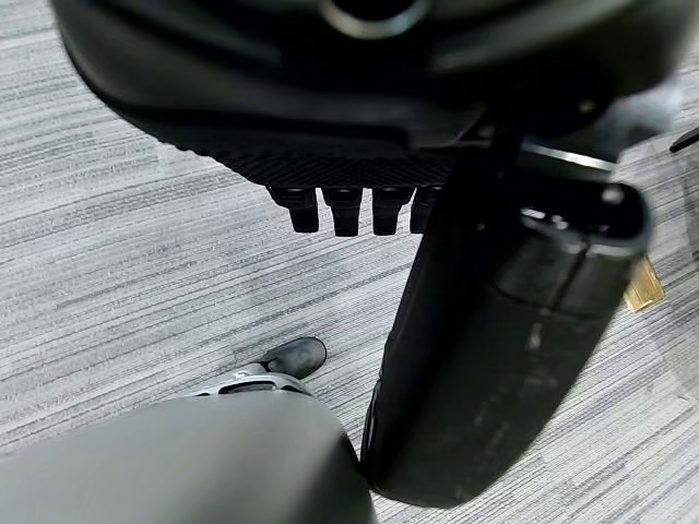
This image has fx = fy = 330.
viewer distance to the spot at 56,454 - 86 millimetres
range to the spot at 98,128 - 589 millimetres
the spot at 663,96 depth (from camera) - 48 millimetres
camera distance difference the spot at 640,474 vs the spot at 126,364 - 176 millimetres
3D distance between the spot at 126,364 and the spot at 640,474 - 1034 millimetres
